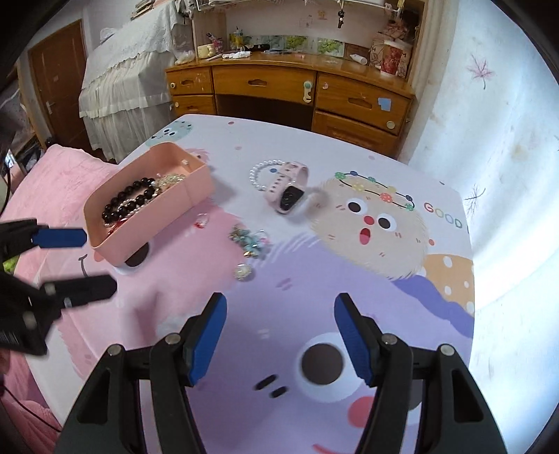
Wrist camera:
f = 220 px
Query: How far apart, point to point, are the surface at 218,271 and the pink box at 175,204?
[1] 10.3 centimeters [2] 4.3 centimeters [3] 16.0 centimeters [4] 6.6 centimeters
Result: 1
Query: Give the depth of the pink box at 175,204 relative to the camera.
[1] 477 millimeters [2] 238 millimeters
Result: 2
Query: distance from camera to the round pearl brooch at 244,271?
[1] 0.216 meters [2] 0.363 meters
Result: 1
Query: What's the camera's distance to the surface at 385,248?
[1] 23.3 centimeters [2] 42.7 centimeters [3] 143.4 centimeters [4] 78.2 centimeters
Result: 1
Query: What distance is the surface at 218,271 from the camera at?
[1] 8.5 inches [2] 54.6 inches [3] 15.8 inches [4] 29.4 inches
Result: 1
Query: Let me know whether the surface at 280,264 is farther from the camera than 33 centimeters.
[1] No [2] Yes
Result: 1
